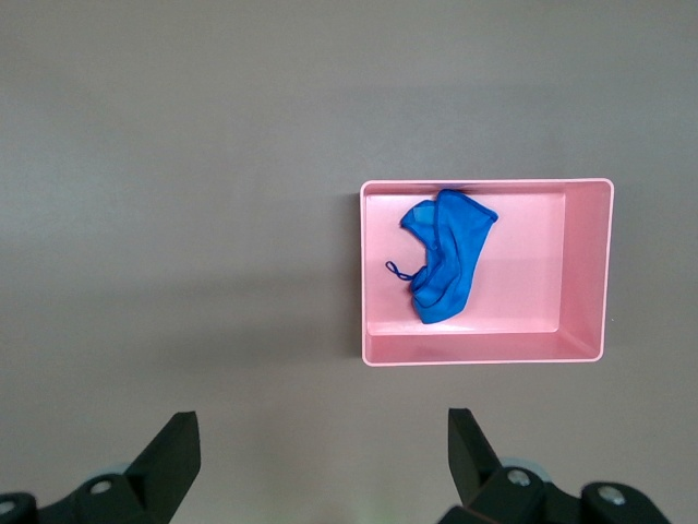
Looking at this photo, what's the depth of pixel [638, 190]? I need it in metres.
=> around 0.63 m
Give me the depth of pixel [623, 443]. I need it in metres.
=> around 0.68 m
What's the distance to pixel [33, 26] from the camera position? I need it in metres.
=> around 0.60 m
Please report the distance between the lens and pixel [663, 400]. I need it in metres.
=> around 0.67 m
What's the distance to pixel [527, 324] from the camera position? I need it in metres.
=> around 0.65 m
